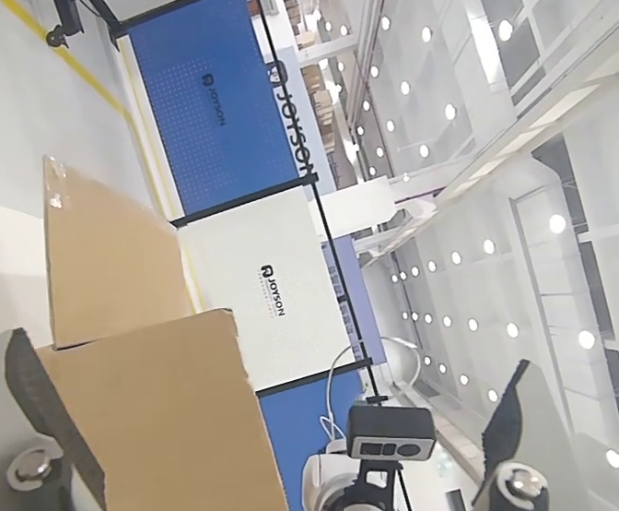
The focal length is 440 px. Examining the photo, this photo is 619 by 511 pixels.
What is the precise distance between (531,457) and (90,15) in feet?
12.50

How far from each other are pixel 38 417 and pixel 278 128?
3.37 metres

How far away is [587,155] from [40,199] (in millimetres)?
5256

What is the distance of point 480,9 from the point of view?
17.962ft

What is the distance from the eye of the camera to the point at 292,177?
3284 mm

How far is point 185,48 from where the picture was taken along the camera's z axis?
3444mm

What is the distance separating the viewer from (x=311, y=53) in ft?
23.36

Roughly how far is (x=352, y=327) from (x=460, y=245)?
4443 mm

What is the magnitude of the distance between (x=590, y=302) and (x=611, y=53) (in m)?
2.61

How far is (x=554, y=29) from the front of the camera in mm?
4730

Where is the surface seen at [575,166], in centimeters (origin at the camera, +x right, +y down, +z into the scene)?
(294.8, -97.7, 520.5)

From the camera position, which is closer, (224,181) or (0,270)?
(0,270)

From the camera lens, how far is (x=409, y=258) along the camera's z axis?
7526 millimetres

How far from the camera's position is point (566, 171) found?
538.0cm

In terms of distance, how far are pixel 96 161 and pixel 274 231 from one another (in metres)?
1.25

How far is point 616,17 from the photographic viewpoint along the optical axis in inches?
160.39

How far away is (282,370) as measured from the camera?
3186 mm

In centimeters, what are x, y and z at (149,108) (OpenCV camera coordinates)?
(-118.0, -107.5, 343.1)

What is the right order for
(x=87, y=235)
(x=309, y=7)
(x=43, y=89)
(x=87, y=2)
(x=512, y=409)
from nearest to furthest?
(x=512, y=409), (x=87, y=235), (x=43, y=89), (x=87, y=2), (x=309, y=7)

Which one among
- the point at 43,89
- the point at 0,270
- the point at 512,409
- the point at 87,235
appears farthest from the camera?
the point at 43,89

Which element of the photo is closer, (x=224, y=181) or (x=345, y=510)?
(x=345, y=510)

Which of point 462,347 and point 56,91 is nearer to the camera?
point 56,91

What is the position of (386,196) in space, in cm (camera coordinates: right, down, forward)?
(102.9, -77.9, 624.2)
